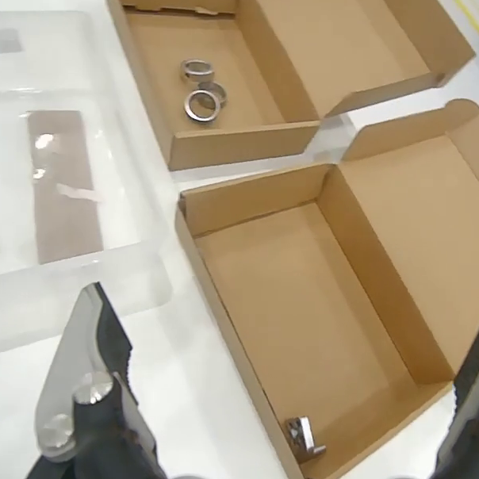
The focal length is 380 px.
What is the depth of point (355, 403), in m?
0.45
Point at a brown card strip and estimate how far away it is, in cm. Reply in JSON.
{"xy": [67, 224], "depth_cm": 40.4}
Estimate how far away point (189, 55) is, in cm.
57.8
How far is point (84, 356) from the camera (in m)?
0.09
